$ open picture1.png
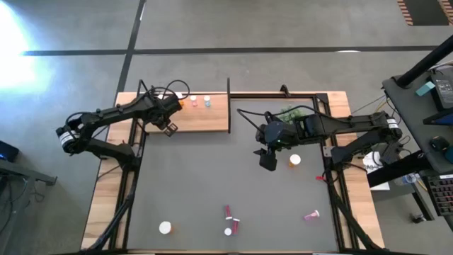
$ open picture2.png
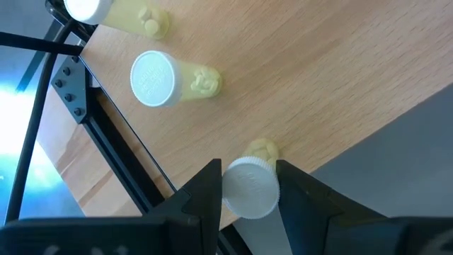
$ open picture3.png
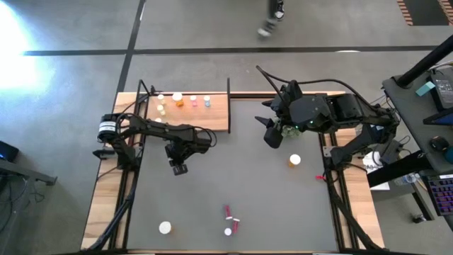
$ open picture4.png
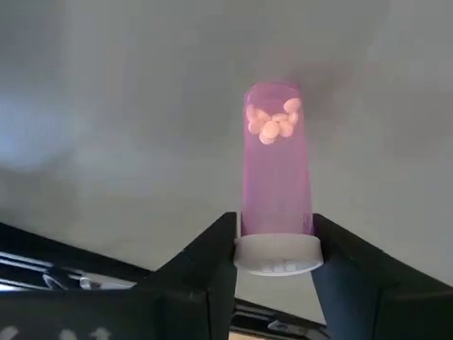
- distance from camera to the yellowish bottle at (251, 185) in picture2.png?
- 10.0 cm.
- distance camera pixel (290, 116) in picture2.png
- 14.7 cm.
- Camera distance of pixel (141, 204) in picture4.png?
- 18.4 cm.
